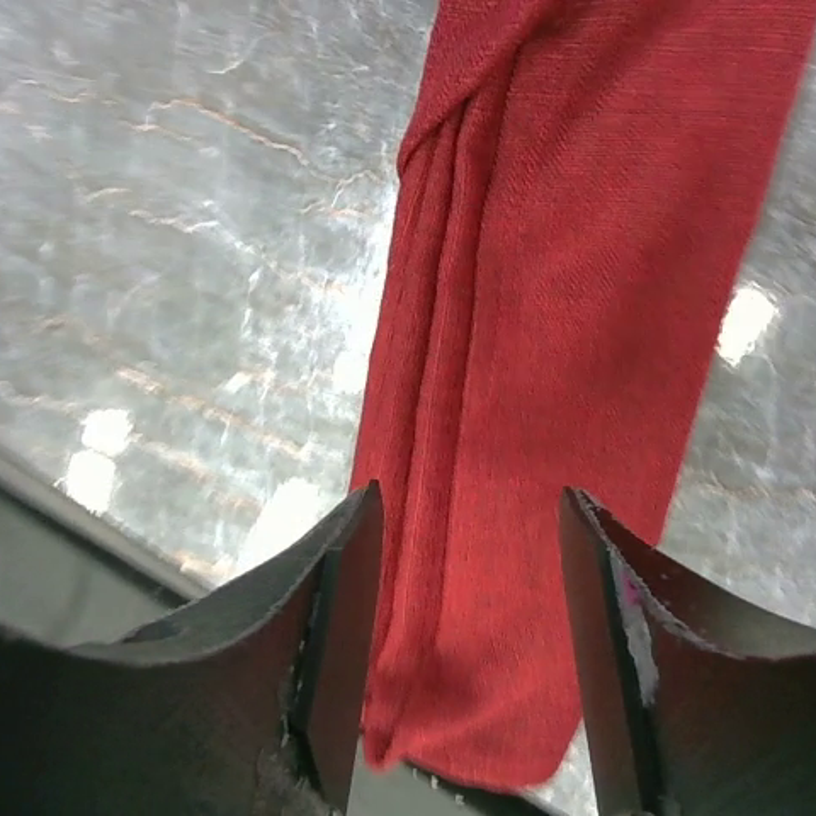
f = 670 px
gripper has to go left to reach the cloth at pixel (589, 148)?
a: Yes
b: No
b
In the direction the gripper is pointing, how far off is the cloth?
a: 7.5 cm
b: 11.2 cm
c: 16.6 cm
a
